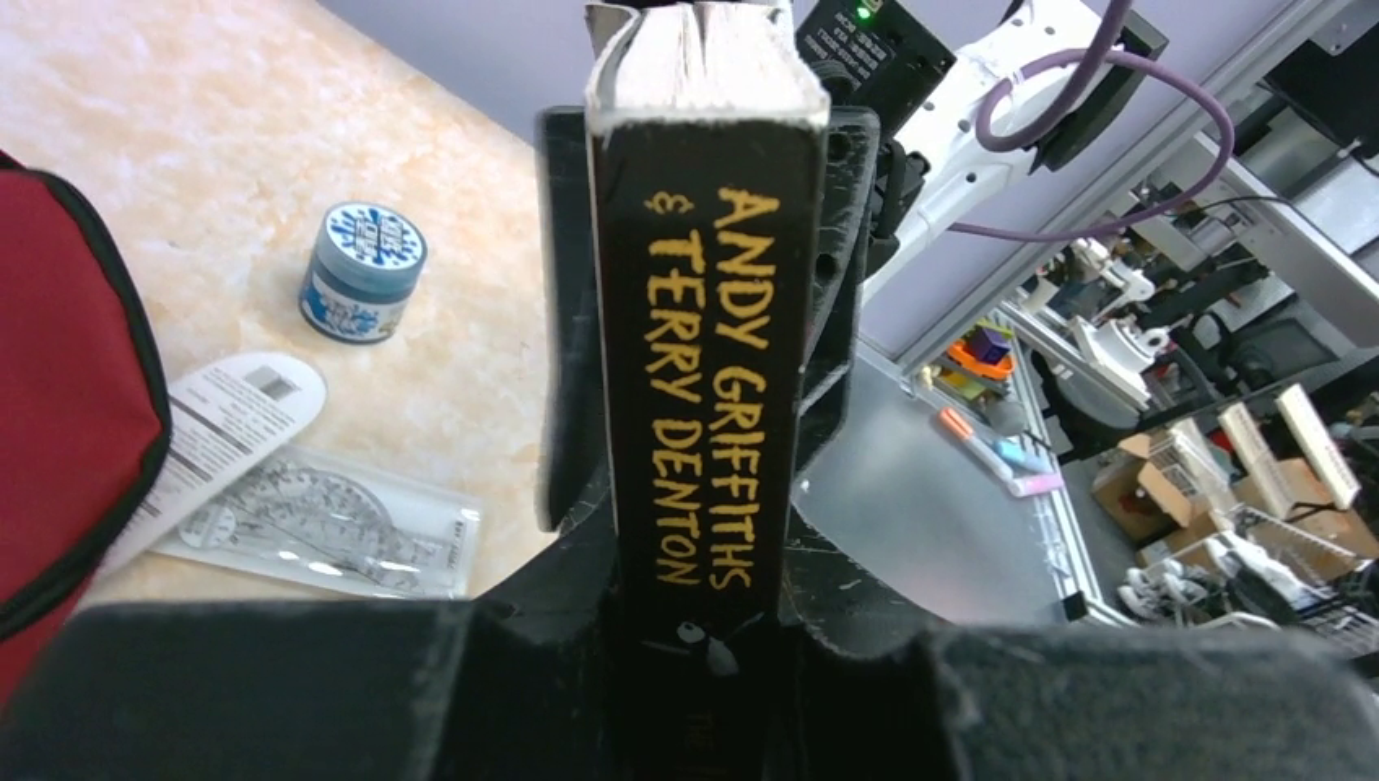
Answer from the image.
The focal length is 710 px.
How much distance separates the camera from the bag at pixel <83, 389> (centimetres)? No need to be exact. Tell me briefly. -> The bag at pixel <83, 389> is at a depth of 28 cm.
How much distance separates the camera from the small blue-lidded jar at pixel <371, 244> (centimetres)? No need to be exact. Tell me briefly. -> The small blue-lidded jar at pixel <371, 244> is at a depth of 44 cm.
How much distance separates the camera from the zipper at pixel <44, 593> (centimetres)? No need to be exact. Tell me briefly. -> The zipper at pixel <44, 593> is at a depth of 24 cm.
